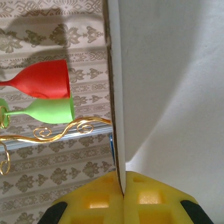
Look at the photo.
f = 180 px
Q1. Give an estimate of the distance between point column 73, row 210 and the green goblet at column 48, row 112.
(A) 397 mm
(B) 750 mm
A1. (A)

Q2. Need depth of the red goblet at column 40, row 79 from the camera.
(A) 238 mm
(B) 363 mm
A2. (B)

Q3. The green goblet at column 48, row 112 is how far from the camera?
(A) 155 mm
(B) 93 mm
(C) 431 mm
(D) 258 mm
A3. (C)

